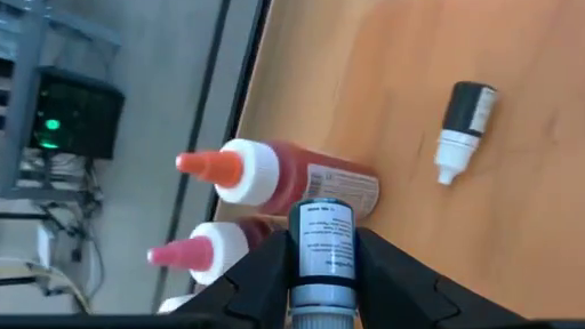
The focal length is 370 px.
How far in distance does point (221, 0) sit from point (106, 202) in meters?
1.475

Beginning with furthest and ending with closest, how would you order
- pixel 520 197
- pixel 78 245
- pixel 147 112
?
pixel 78 245, pixel 147 112, pixel 520 197

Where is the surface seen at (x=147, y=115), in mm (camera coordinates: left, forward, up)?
(847, 2169, 283)

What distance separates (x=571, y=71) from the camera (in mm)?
162

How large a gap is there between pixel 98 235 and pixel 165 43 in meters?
1.327

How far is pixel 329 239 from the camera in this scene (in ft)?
0.309

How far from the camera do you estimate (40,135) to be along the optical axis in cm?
213.2

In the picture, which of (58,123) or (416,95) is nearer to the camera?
(416,95)

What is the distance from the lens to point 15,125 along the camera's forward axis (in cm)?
207.4

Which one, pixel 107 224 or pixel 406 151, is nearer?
pixel 406 151

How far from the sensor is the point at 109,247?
2308 millimetres

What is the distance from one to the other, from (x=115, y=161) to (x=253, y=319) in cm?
258.4

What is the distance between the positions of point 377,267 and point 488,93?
0.415 ft

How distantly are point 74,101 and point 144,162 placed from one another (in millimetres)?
578

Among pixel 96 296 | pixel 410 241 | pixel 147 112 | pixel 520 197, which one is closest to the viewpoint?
pixel 520 197

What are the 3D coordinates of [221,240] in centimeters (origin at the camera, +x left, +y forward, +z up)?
(3.0, 15.4, -3.2)

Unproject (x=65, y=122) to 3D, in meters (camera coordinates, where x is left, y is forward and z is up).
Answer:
(1.357, 2.198, 0.249)

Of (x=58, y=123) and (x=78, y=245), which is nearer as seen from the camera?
(x=58, y=123)

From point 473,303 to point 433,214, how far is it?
137 mm

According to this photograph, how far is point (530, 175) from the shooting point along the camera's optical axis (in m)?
0.166

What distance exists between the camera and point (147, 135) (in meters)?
2.141

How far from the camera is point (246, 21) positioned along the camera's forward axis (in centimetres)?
167.0

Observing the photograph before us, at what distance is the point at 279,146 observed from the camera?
0.535 ft
